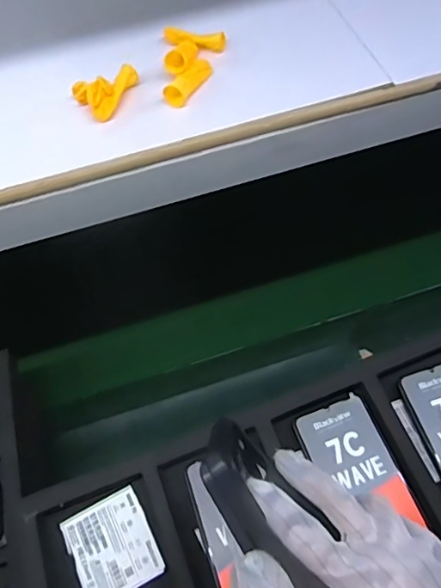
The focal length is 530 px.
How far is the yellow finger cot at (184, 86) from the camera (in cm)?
47.3
